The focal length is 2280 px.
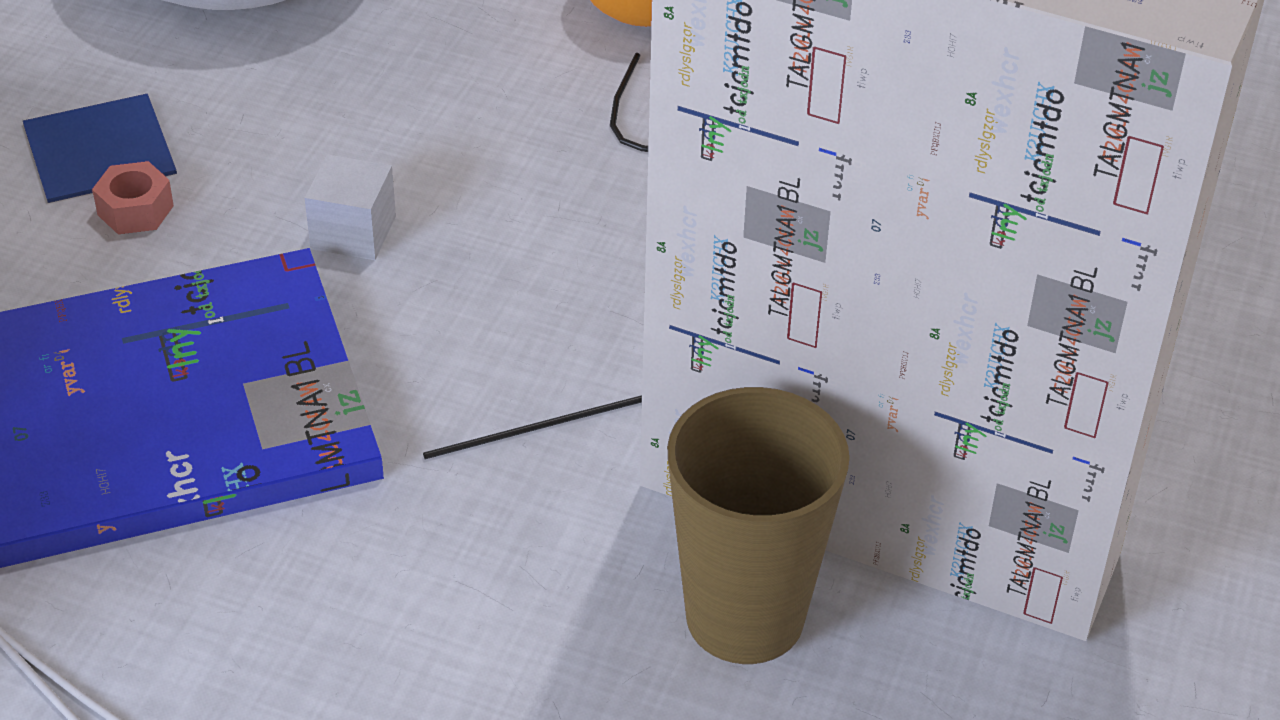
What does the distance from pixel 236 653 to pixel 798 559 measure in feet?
0.772

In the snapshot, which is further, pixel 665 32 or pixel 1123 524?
pixel 1123 524

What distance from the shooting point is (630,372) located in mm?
1046

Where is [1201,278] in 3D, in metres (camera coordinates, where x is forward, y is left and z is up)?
(1.097, -0.270, 0.039)

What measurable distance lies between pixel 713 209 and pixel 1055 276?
13.4 cm

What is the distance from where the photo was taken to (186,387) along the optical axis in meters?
1.016

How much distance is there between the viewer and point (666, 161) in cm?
86.1

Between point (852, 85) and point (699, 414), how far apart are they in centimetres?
15.9

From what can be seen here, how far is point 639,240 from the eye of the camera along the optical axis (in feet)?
3.641

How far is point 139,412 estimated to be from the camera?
100.4 centimetres

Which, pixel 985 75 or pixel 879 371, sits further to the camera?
pixel 879 371

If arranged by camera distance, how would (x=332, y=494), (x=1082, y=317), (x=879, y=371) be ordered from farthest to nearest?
(x=332, y=494), (x=879, y=371), (x=1082, y=317)

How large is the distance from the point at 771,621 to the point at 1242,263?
34.6 centimetres

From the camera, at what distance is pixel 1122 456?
862mm

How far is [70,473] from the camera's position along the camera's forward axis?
3.210 ft

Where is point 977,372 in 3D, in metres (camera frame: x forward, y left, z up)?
(0.865, -0.128, -0.005)

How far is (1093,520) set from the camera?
2.926ft
